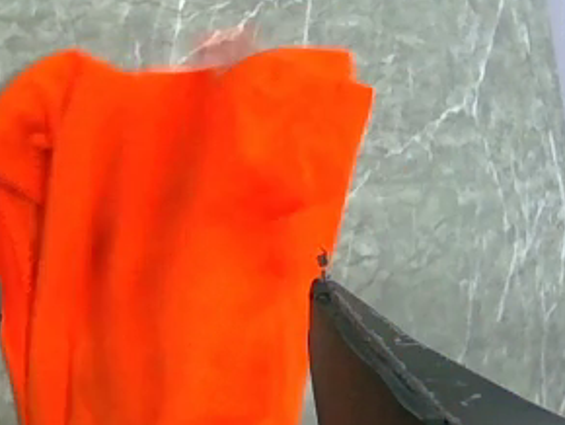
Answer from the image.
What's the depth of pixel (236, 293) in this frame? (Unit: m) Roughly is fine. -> Looks like 0.38 m.
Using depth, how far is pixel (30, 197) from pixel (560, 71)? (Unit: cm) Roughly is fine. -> Close to 66 cm.
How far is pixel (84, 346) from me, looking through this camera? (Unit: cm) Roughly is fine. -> Estimated at 34 cm.
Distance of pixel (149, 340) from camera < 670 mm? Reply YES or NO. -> YES
